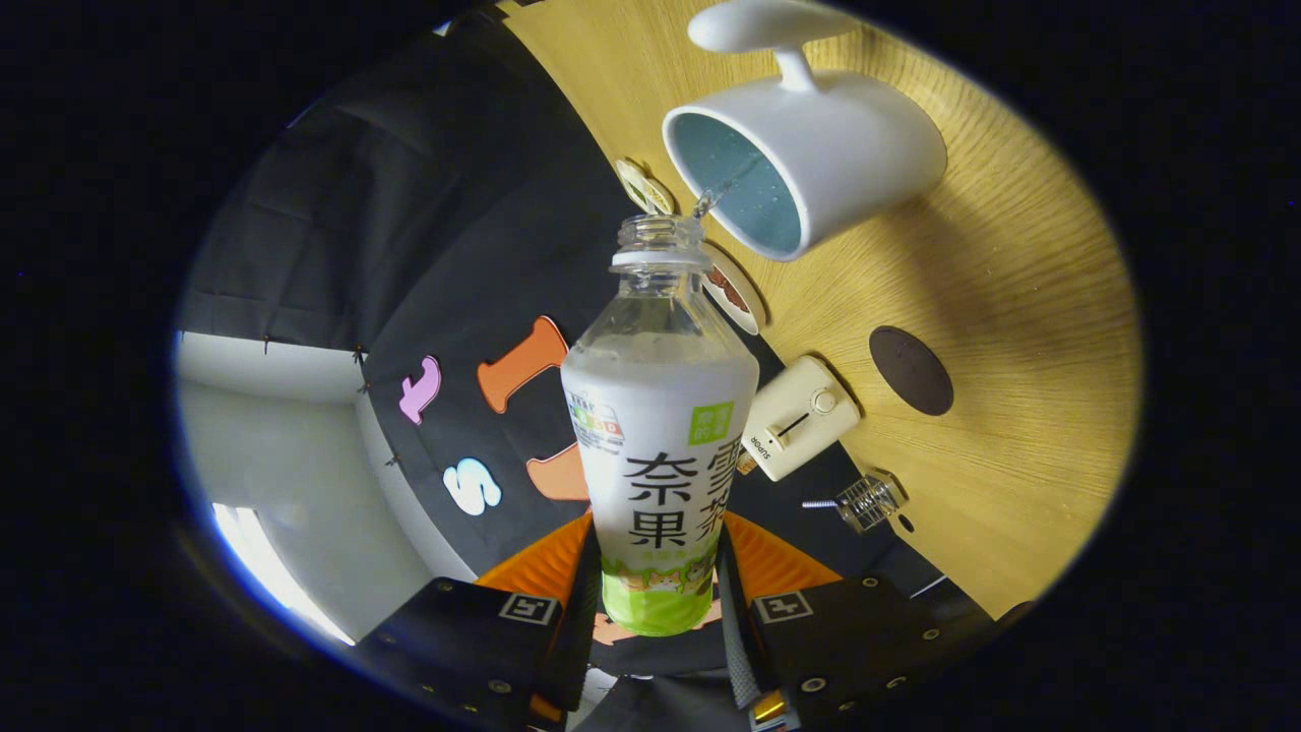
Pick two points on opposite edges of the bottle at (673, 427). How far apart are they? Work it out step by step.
Physical span ≈ 4.9 cm
Endpoints: (568, 405), (739, 442)
Span in the image = √((739 - 568)² + (442 - 405)²) = 175 px
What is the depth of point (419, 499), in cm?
102.8
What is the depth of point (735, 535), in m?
0.118
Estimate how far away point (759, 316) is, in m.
0.466
